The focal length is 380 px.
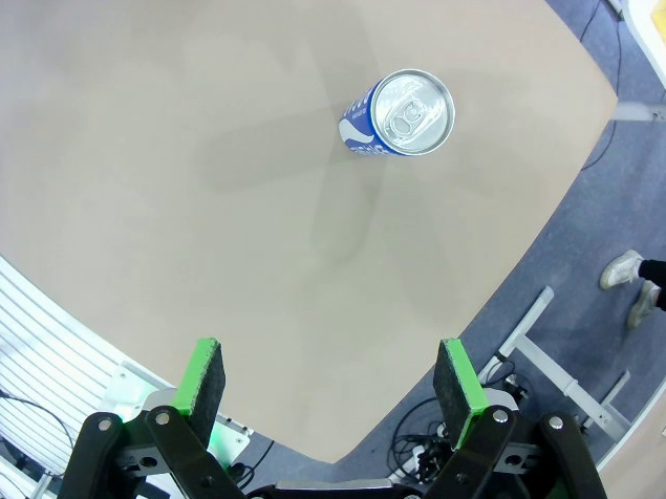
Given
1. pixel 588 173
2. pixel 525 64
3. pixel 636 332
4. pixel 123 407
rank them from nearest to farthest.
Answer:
pixel 525 64 → pixel 123 407 → pixel 588 173 → pixel 636 332

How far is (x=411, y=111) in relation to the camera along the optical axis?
21.3 cm

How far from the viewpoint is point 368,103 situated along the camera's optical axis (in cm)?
22.0

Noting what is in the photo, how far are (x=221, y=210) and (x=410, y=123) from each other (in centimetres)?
19.8

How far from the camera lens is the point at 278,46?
30.8 cm

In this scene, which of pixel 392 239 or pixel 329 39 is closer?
pixel 329 39

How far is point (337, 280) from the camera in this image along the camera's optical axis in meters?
0.371

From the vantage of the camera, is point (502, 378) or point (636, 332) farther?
point (636, 332)

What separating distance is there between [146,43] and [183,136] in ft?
0.339

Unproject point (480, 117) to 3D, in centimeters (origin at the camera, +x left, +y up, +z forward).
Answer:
(-15.0, 13.4, 34.9)

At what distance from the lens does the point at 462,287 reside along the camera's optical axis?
39.2 cm

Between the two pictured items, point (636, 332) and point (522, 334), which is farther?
point (636, 332)

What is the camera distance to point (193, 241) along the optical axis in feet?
1.125

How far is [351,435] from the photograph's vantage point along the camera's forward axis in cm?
42.3

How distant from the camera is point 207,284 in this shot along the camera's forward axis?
0.355 meters

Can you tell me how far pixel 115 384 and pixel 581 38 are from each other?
1.952 metres

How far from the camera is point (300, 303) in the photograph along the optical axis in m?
0.372

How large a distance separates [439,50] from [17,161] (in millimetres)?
453

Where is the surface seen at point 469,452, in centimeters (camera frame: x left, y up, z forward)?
(-3.2, -4.8, 7.6)

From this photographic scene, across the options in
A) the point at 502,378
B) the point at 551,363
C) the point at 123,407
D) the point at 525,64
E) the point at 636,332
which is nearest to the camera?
the point at 525,64

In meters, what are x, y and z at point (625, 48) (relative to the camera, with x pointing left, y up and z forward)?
(-1.417, 0.986, 1.239)

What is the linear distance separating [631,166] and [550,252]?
668mm

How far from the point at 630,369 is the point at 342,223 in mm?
2393
